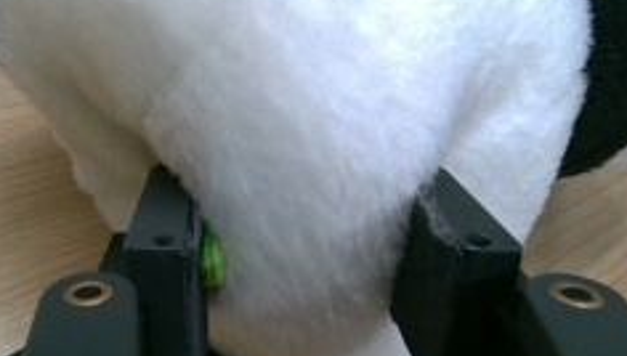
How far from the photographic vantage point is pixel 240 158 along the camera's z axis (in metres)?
0.081

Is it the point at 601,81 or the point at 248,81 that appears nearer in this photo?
the point at 248,81

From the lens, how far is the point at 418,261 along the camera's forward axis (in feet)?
0.276

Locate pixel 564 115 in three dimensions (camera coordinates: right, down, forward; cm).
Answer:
(4.3, -1.1, 10.6)

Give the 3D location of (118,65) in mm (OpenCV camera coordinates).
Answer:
(-29, -17, 83)

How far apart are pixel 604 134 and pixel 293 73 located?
78 mm

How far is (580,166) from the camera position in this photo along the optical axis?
13.4 centimetres

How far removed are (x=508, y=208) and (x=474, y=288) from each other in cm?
3.4

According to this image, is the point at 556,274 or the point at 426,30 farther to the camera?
the point at 426,30

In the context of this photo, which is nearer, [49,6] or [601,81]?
[49,6]

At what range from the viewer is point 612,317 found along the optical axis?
70 millimetres

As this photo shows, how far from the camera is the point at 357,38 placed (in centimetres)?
8.6

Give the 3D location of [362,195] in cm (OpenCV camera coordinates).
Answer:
(0.7, 0.2, 8.3)

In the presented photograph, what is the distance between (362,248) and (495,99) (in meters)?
0.033

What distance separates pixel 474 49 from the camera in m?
0.092

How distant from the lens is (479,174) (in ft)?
0.326

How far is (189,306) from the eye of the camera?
7.3 cm

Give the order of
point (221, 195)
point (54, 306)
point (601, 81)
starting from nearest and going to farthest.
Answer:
1. point (54, 306)
2. point (221, 195)
3. point (601, 81)

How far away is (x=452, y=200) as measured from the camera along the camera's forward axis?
84 mm

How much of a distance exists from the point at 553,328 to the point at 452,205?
0.070 feet

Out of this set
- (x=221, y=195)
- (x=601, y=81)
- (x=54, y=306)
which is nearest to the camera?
(x=54, y=306)

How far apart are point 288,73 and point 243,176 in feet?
0.052

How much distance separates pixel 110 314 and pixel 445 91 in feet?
0.183
